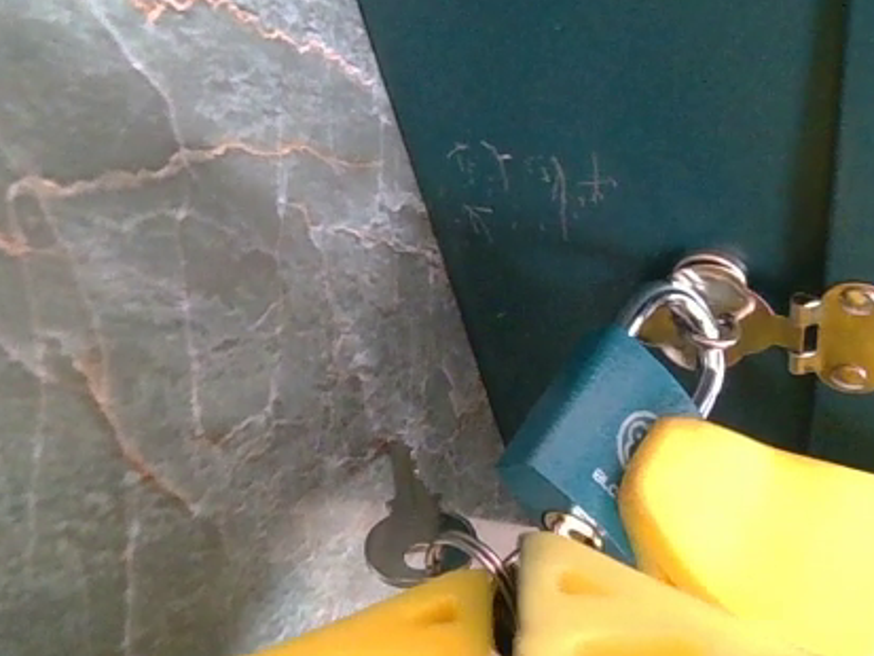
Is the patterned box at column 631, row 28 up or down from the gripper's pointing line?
up

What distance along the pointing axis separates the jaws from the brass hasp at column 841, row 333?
2.9 cm

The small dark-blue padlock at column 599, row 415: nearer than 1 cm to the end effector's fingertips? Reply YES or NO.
NO

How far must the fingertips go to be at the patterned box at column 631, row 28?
6.5 cm

